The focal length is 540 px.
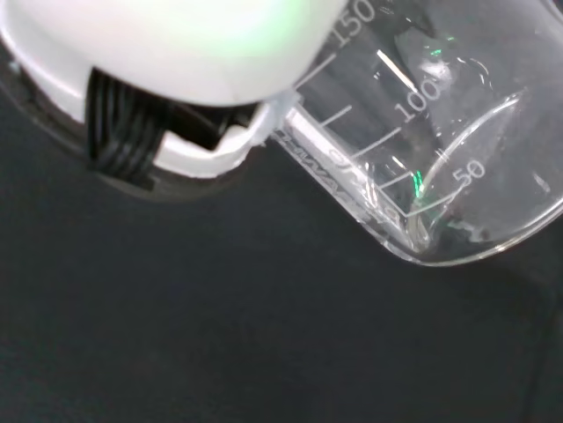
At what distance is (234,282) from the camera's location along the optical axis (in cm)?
24.0

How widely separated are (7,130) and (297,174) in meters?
0.13

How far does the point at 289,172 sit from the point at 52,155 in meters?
0.11

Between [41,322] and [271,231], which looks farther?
[271,231]

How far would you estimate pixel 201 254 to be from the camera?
0.24 meters

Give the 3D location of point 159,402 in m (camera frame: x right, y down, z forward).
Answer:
(-0.050, 0.077, 0.219)

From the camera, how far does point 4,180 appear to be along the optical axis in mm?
226

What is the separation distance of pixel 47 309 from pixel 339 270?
0.418 ft

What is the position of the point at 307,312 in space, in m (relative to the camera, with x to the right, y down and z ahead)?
(0.011, 0.046, 0.245)

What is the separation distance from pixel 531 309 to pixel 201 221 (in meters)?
0.17

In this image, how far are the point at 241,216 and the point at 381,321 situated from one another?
8.2 cm

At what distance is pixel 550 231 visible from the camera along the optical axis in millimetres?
291

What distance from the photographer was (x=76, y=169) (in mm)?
234

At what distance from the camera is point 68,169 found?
233mm

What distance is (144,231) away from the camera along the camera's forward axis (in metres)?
0.23

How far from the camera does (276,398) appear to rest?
232 mm

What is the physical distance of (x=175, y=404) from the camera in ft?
0.72

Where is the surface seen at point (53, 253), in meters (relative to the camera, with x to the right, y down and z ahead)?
(-0.095, 0.017, 0.223)

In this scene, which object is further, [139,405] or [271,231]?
[271,231]

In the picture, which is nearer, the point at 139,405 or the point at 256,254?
the point at 139,405

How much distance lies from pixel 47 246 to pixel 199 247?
6.2 cm

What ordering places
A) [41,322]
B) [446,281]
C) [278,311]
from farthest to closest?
[446,281] → [278,311] → [41,322]

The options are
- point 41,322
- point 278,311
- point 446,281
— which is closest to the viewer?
point 41,322
